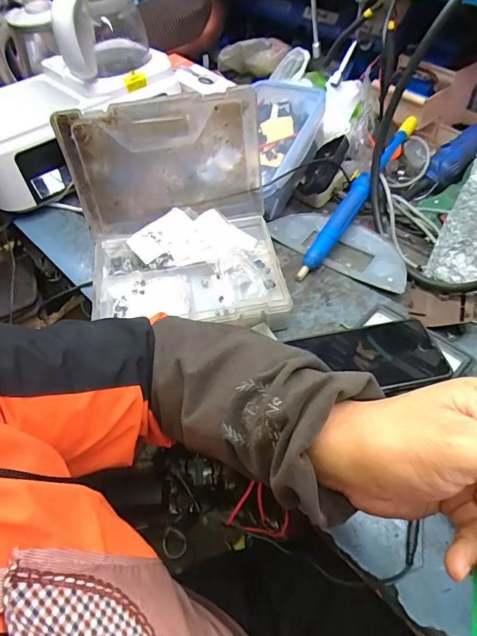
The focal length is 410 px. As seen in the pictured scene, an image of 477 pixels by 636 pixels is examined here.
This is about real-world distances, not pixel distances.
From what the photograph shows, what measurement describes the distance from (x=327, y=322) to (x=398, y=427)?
0.315 metres

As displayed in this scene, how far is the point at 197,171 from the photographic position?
0.548 metres

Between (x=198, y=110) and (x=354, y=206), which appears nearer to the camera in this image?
(x=198, y=110)

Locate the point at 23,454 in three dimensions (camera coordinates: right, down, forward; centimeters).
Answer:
(-13.7, 8.7, 26.1)

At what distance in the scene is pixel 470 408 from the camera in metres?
0.217

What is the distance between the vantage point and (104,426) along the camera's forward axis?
332 mm

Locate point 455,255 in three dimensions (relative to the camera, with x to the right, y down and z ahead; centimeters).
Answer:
(27.6, -7.9, 52.4)

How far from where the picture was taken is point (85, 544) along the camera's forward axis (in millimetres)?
252

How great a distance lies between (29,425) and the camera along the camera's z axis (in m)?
0.278

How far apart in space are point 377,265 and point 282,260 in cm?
13.4

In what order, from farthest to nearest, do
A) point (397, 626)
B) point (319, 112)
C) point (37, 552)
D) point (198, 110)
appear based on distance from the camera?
1. point (319, 112)
2. point (198, 110)
3. point (397, 626)
4. point (37, 552)

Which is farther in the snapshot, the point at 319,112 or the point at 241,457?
the point at 319,112

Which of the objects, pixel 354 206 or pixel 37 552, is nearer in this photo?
pixel 37 552

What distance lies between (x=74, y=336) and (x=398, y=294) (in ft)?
1.313

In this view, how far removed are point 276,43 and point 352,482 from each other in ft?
2.737

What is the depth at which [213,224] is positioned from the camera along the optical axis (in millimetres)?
546

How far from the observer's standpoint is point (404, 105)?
2.127ft

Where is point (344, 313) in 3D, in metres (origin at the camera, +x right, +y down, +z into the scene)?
(0.137, -0.006, 0.532)

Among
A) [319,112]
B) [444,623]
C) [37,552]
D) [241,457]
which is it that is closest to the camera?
[37,552]

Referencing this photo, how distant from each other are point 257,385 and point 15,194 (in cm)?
55.4

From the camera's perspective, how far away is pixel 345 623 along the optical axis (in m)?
0.443

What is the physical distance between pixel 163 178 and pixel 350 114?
375mm

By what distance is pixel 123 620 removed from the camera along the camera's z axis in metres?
0.238
